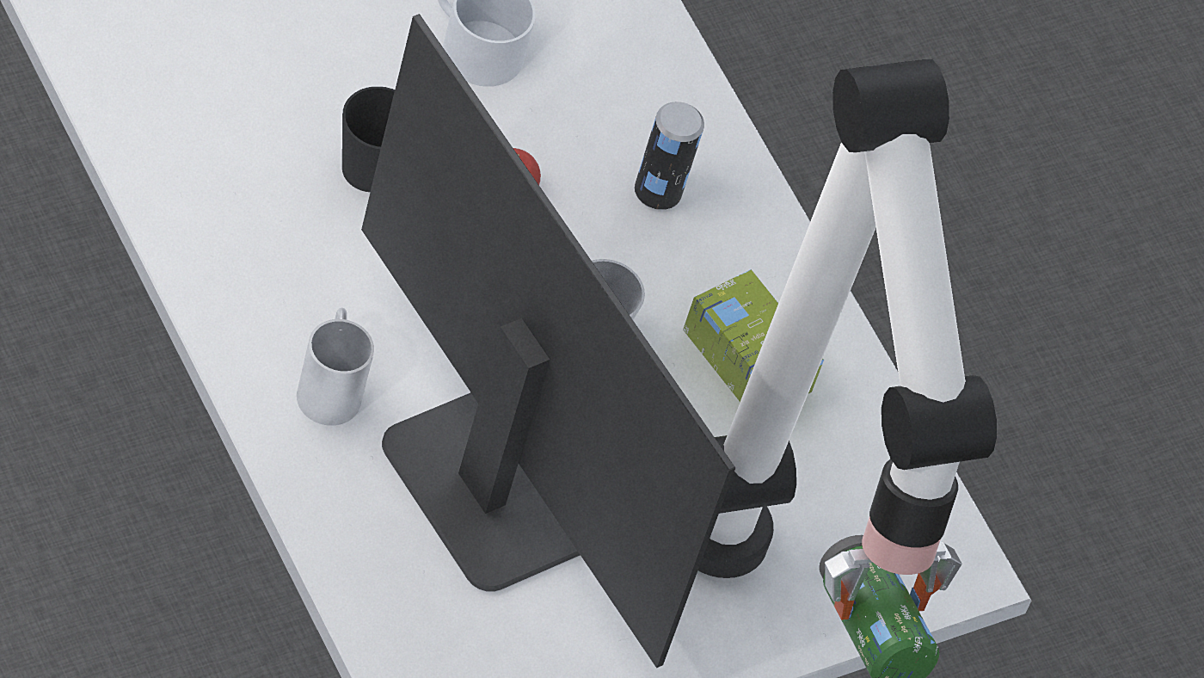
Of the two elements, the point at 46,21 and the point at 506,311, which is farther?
the point at 46,21

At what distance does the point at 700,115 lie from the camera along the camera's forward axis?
5442 mm

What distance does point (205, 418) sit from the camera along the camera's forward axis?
246.17 inches

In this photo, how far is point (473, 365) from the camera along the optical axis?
521.1 centimetres

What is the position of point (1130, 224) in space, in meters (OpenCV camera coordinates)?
(0.696, -0.151, 6.688)

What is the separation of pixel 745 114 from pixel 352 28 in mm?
445

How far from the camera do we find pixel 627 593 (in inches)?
200.30

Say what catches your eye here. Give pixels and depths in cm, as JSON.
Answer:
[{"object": "can", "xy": [669, 156], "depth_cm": 544.5}, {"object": "jar", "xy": [886, 622], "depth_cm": 481.8}]

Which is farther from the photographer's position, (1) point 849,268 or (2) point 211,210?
(2) point 211,210

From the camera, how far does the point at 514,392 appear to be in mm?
5084

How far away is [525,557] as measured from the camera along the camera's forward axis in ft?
17.161

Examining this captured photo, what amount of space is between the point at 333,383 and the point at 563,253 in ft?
1.312

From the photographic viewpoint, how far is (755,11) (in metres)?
6.779

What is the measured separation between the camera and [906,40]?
22.302ft

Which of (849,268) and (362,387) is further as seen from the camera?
(362,387)

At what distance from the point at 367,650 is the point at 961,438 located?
76.5 centimetres

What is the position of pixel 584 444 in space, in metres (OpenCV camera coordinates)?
(-0.018, 0.105, 5.050)

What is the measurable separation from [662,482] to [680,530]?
50mm
